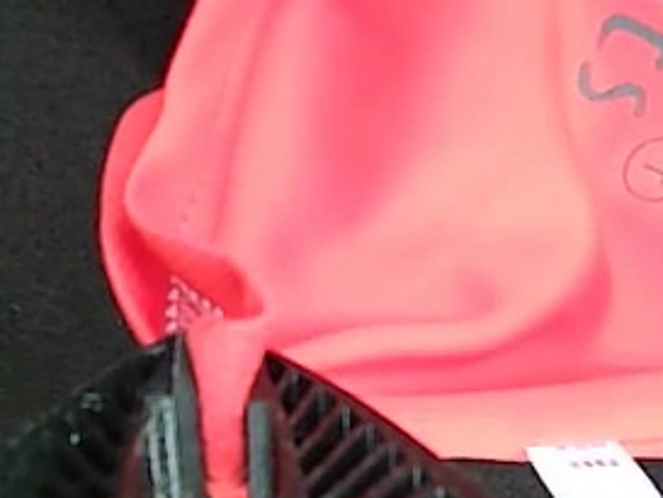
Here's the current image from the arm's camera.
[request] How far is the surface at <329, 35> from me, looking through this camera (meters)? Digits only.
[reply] 0.177
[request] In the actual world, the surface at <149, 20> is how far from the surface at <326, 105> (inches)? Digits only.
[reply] 1.7
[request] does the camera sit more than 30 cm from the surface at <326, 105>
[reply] nope
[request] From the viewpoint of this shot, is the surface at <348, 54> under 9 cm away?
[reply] nope
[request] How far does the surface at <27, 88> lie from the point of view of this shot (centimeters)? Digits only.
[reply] 20.2
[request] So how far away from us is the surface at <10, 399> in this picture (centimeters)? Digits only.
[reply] 23.2
